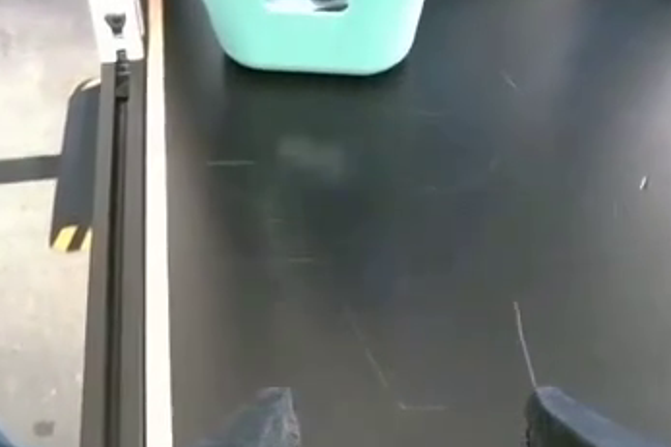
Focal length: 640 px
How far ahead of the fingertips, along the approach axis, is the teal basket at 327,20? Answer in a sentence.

The approach-axis offset between the TCP and the teal basket at 327,20 is 18.3cm.

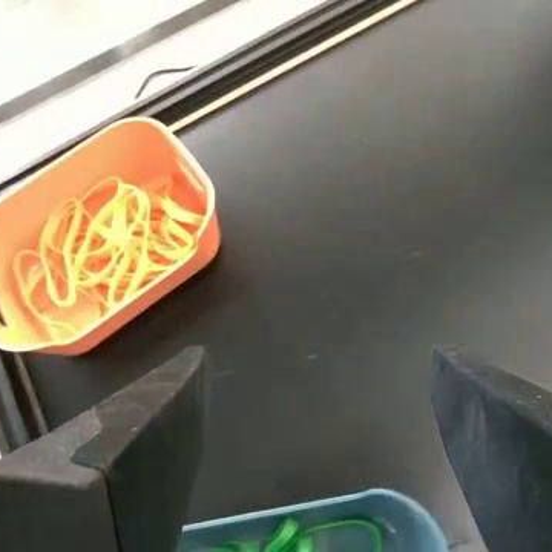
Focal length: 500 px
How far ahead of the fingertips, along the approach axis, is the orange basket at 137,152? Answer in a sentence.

The approach-axis offset between the TCP and the orange basket at 137,152 is 24.7cm.

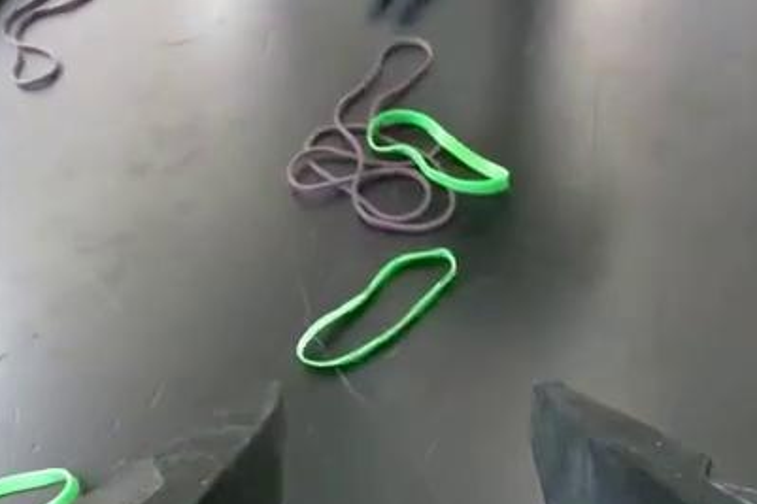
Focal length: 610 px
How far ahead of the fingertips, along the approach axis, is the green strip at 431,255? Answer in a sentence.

The approach-axis offset between the TCP and the green strip at 431,255 is 16.3cm.

